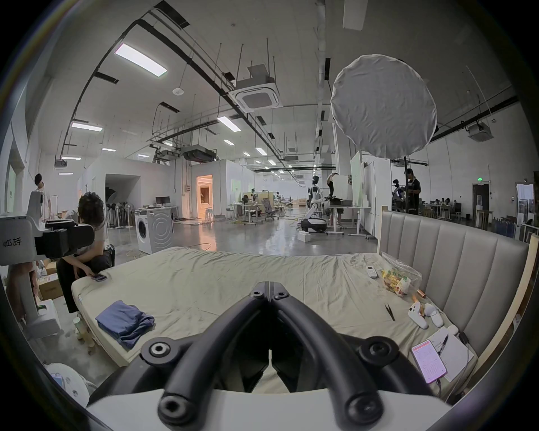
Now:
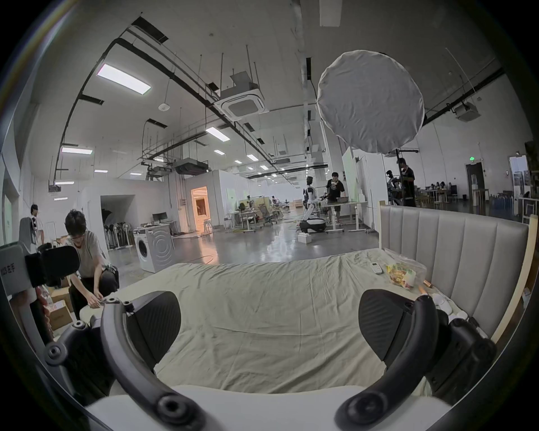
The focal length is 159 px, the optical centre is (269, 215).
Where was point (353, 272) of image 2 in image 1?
[347, 273]
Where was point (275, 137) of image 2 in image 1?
[286, 134]
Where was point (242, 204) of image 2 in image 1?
[245, 196]
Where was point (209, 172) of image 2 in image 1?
[216, 161]
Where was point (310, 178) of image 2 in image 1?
[316, 177]
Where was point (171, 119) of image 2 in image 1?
[184, 105]
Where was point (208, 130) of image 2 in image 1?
[220, 118]
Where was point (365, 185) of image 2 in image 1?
[370, 191]
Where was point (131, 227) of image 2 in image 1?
[133, 208]
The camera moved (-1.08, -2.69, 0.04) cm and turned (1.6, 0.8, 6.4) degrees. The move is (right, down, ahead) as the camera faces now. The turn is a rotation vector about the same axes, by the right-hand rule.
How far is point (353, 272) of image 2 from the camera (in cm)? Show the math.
In image 1: (347, 273)
Lens distortion: too large to triangulate
Depth ~ 84.1 cm
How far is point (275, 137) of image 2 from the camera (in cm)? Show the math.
In image 1: (286, 134)
Lens distortion: too large to triangulate
Depth ~ 765.2 cm
